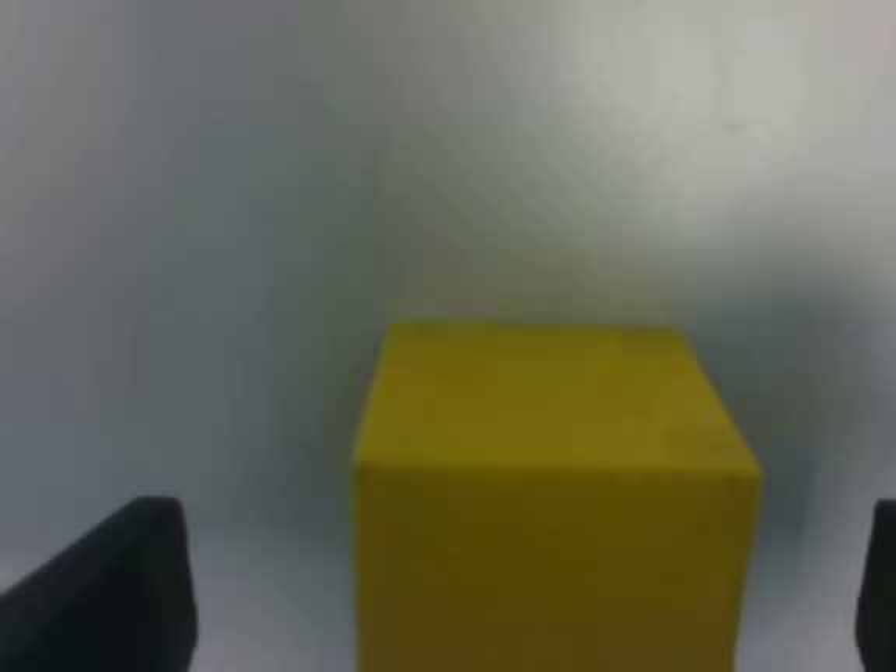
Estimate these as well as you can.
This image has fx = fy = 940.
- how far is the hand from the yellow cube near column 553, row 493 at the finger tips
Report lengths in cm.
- 3.0cm
